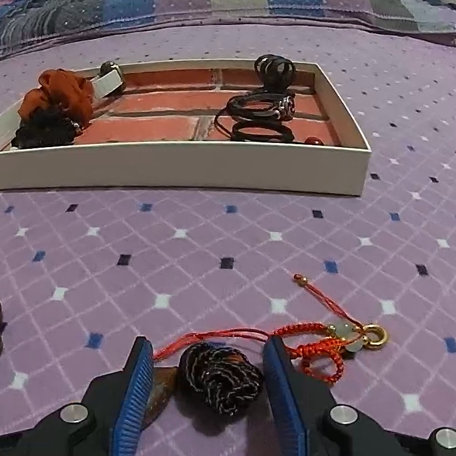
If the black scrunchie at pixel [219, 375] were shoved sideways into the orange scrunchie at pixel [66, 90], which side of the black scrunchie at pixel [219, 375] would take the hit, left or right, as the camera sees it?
left
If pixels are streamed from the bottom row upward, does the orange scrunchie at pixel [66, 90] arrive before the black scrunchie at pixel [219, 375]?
no
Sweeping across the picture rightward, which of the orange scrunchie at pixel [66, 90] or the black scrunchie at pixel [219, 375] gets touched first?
the orange scrunchie
